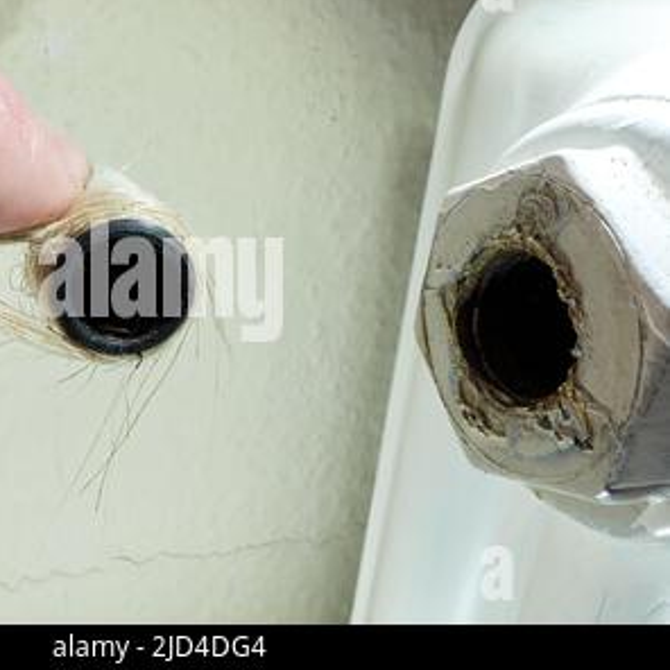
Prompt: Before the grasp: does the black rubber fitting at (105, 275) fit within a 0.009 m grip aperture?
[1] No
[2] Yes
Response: [1]

